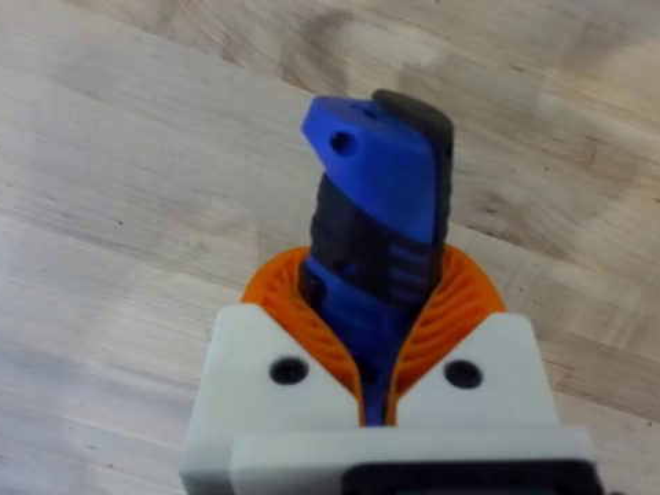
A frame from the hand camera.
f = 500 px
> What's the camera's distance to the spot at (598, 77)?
27.7 cm
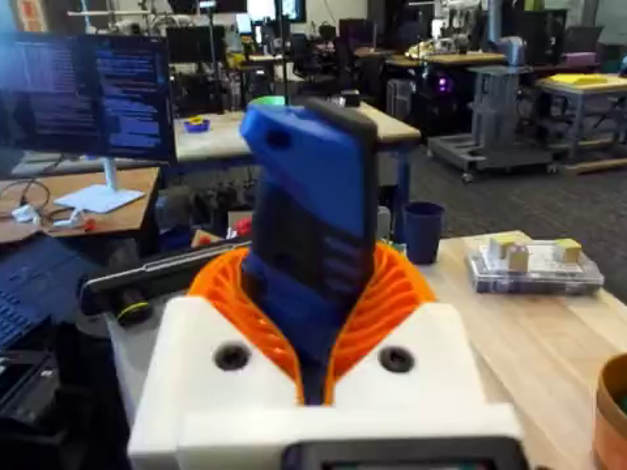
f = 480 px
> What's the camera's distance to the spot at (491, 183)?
334.9 cm
